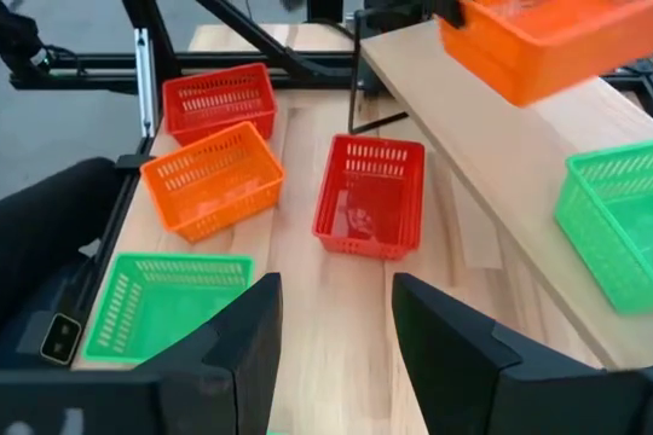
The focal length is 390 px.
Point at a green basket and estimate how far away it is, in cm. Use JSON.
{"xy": [627, 201], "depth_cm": 31.3}
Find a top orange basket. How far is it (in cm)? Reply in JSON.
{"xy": [535, 46], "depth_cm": 23.2}
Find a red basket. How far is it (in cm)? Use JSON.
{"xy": [369, 209], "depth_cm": 49.9}
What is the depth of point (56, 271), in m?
0.48
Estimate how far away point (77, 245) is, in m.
0.50
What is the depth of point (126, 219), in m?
0.52
